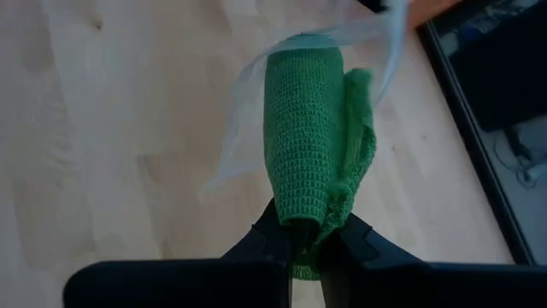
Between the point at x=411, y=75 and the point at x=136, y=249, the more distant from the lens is the point at x=411, y=75.
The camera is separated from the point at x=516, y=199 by 187.3 centimeters.
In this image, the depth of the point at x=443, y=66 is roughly 46.8 centimeters.
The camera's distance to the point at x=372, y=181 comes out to 35.2 centimeters.
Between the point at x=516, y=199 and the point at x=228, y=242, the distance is 234.5 centimeters.
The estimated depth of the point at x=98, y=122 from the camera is 24.1 centimeters.
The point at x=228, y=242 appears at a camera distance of 26.0 centimeters.
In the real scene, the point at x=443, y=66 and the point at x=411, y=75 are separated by 7.2 centimeters, point to point.
